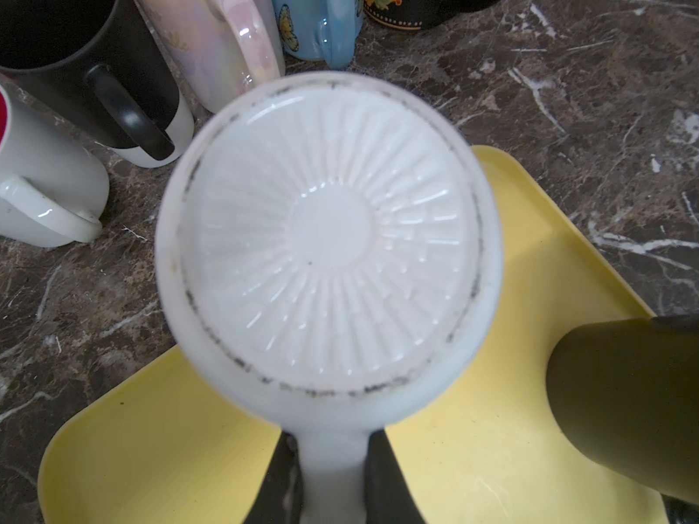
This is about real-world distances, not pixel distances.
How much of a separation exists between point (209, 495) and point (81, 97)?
24.1 centimetres

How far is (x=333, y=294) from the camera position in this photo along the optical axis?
0.224 ft

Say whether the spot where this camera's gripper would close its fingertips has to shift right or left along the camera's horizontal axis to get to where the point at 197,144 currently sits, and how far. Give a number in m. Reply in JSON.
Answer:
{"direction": "left", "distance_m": 0.030}

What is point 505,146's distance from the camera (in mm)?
246

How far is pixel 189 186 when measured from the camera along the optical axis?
0.066 metres

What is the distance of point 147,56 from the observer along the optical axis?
0.181 metres

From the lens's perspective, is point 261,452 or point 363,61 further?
point 363,61

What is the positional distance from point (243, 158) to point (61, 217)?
0.187 m

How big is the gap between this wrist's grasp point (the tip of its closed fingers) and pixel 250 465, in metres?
0.131

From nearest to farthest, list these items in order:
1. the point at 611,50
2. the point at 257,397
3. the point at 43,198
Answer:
the point at 257,397 < the point at 43,198 < the point at 611,50

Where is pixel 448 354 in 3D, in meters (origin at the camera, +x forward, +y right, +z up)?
(0.067, 0.022, -0.019)

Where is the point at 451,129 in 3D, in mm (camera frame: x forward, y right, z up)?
(77, 26, 32)

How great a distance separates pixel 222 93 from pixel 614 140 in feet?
1.026

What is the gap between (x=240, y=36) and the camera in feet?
0.518

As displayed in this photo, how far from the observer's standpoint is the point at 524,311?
0.690ft

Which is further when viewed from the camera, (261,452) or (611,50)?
(611,50)

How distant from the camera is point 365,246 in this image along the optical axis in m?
0.072

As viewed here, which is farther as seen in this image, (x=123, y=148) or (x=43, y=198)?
(x=123, y=148)

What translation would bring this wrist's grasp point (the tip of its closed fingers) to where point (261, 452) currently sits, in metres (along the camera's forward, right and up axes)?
(0.094, -0.051, -0.065)

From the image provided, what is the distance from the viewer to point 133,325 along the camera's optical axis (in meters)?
0.211

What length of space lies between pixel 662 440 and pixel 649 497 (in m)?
0.092

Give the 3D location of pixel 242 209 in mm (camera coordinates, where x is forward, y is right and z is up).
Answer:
(69, -26, 12)

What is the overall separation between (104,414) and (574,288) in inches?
13.15

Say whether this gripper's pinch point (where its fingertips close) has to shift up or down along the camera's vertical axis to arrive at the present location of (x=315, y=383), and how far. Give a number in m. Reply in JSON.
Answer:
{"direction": "up", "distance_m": 0.027}

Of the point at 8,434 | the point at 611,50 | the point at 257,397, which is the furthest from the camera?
the point at 611,50

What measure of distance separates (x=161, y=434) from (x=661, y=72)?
0.468 meters

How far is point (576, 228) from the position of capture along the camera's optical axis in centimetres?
21.4
